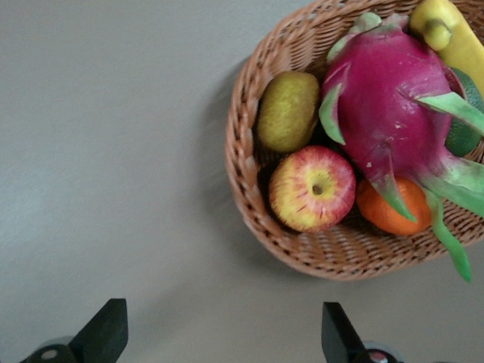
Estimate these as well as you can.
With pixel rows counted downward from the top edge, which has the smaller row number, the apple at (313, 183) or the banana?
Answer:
The banana.
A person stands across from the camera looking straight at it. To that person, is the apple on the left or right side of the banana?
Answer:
Right.
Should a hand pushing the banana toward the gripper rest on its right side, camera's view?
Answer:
Yes.
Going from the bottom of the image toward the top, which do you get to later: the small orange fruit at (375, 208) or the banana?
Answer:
The banana.
